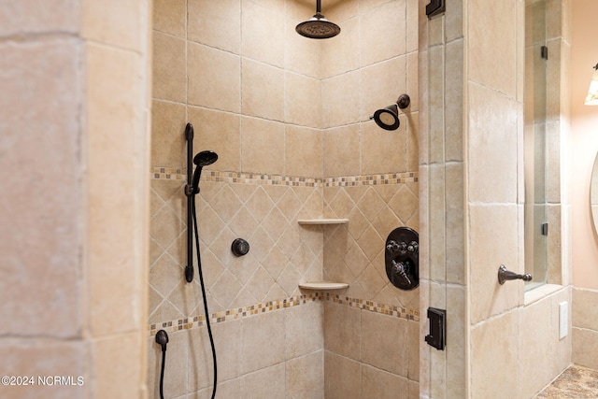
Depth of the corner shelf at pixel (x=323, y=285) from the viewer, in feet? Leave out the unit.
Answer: 7.0
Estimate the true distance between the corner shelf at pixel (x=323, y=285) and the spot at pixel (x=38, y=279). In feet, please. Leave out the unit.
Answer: 5.2
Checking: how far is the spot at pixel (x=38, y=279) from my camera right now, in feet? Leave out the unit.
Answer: 2.2
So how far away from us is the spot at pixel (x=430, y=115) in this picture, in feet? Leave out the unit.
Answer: 3.9
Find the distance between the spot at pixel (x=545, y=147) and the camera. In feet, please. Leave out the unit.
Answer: 5.7
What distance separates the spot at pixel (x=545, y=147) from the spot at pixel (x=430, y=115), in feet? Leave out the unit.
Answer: 2.6
